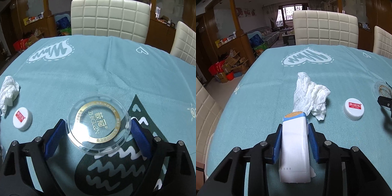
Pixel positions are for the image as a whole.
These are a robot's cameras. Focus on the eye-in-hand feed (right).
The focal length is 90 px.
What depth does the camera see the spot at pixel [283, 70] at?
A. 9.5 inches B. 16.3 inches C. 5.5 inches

A

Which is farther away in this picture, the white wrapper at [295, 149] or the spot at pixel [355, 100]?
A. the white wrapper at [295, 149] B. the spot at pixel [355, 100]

B

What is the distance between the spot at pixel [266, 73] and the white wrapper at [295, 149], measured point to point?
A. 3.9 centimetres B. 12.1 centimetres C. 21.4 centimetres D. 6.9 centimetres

C

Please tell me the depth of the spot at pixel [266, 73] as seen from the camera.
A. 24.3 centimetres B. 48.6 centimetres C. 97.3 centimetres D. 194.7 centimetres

A

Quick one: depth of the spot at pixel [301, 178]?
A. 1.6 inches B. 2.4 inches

B

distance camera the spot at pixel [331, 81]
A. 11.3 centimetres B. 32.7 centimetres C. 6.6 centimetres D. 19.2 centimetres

D

